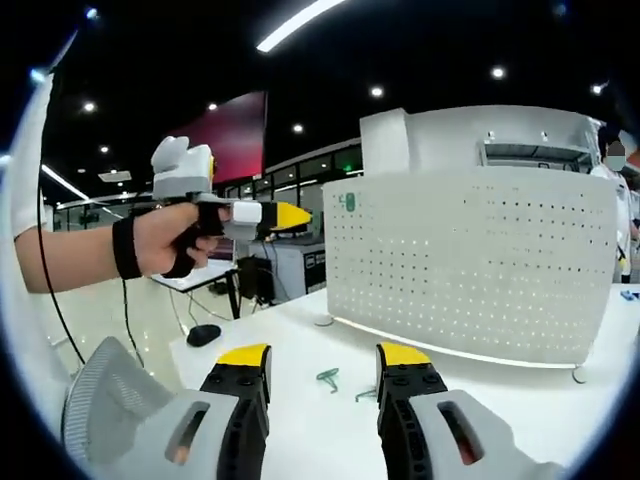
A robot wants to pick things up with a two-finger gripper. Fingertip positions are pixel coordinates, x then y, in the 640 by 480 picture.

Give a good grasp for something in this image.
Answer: [[321, 369], [337, 383]]

